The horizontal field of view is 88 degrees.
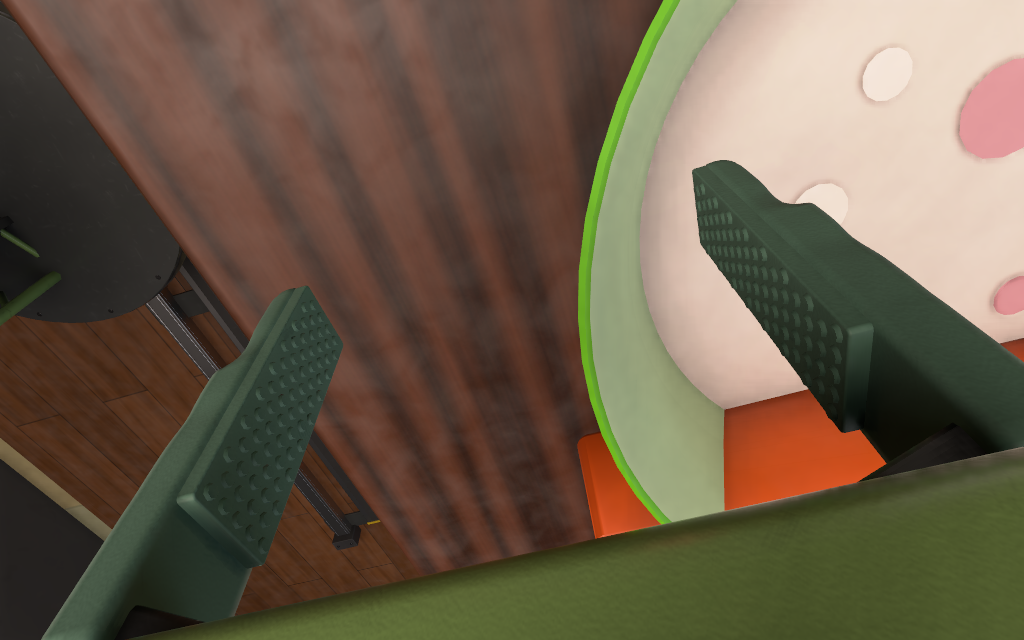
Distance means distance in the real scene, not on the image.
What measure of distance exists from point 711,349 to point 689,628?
0.365 m

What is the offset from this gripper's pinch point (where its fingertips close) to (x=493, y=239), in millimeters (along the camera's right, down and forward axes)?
(-11, -43, 237)

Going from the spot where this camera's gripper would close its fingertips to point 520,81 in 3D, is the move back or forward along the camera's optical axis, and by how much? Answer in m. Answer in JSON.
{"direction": "forward", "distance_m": 0.179}

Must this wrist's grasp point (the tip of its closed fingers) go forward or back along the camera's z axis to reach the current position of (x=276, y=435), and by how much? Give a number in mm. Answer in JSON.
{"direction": "back", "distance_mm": 30}

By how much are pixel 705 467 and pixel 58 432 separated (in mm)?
1692

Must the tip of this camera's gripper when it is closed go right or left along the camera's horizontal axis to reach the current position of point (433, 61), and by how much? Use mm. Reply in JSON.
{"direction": "left", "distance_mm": 44}

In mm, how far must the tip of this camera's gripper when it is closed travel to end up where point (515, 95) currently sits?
221

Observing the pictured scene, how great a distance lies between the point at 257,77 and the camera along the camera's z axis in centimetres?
31.7

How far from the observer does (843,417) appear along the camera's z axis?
0.085 m

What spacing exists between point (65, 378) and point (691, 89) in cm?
157.7

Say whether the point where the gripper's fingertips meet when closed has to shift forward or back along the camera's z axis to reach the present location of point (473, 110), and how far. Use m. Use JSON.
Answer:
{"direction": "forward", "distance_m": 0.187}

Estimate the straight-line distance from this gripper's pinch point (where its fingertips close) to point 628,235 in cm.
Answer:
18.2

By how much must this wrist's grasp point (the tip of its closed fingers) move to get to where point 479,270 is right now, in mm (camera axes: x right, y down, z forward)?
(-21, -22, 251)

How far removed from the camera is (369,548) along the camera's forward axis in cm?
174.4

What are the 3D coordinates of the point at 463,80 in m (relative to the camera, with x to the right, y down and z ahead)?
(-0.029, -0.144, 0.323)

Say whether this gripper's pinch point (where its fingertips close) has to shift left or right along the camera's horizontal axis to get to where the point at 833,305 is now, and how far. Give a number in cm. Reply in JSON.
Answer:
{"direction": "right", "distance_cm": 5.1}

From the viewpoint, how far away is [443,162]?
35.0 centimetres

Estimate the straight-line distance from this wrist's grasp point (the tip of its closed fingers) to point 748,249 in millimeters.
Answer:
63

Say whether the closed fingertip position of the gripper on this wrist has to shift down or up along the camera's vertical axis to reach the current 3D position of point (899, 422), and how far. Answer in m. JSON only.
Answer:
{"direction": "down", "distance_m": 0.029}

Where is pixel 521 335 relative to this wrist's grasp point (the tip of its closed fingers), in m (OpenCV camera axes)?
(0.010, 0.027, 0.286)
